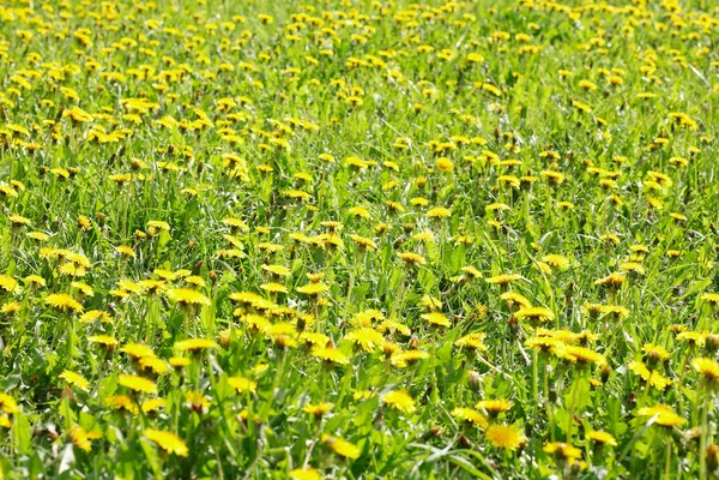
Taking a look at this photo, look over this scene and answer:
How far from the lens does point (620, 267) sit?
3.03 m

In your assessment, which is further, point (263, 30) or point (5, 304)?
point (263, 30)

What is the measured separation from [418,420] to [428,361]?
278 mm

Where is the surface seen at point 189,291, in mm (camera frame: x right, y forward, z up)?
(-401, 2254, -120)

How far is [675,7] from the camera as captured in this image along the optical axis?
22.9 feet

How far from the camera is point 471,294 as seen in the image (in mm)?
3068

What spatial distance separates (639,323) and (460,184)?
1191 millimetres

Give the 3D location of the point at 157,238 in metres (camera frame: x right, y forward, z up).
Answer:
(-0.67, 3.18, 0.01)

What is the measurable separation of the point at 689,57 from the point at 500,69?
1461 mm

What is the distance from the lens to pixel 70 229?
3090 millimetres

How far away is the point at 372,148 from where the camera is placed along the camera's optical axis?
4.22 meters

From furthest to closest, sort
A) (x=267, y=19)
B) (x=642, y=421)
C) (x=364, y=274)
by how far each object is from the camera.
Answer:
(x=267, y=19), (x=364, y=274), (x=642, y=421)

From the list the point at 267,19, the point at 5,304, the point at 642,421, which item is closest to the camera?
the point at 642,421

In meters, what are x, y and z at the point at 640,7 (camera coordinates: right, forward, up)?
(1.98, 6.73, 1.64)

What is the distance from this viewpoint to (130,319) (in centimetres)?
267

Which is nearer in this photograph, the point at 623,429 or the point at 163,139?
the point at 623,429

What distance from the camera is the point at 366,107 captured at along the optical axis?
15.4 feet

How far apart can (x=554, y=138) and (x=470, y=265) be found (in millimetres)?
1542

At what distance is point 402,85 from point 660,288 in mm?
2270

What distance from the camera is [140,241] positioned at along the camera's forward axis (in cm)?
314

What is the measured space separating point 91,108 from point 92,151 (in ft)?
2.37

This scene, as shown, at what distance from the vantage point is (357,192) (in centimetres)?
373

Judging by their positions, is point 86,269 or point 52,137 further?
point 52,137
